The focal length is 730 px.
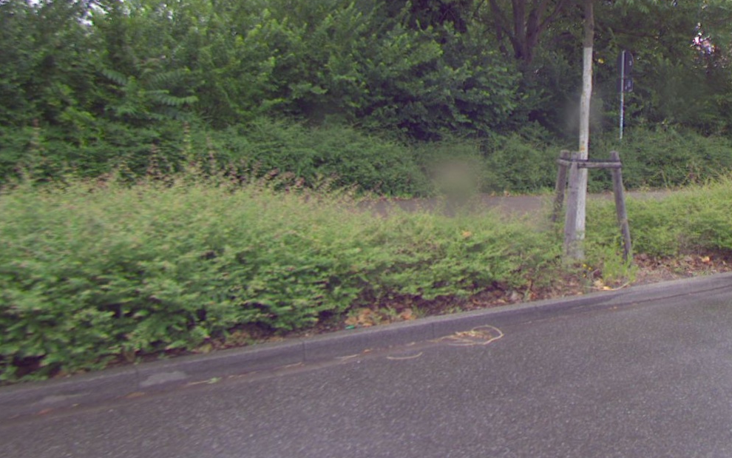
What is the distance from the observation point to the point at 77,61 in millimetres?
10384

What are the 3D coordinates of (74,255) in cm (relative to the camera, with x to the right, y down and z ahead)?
(-163, 13, 446)

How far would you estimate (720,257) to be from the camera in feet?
25.4

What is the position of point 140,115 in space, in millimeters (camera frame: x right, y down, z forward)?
(-3213, -1591, 11000)

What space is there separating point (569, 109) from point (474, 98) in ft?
14.1

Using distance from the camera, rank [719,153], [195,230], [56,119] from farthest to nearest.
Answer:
[719,153]
[56,119]
[195,230]

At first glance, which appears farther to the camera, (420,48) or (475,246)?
(420,48)

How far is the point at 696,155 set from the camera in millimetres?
16548

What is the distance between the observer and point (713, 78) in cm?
1874

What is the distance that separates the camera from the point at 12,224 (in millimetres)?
4741

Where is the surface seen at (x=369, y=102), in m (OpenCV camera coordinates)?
(0.07, -2.20, 13.20)

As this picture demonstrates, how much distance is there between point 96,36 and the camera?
11707mm

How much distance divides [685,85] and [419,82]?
9.85m

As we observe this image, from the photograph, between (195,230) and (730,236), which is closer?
(195,230)

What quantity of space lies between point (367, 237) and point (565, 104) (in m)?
13.2

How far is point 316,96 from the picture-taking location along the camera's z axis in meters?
13.1

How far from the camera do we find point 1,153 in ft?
32.5

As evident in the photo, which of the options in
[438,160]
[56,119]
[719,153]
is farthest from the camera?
[719,153]

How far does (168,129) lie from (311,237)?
6.17 metres

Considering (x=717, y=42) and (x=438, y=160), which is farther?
(x=717, y=42)

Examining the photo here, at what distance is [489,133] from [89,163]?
25.1ft

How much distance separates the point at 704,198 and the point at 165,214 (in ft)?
22.1

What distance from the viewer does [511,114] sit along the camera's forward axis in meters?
16.1
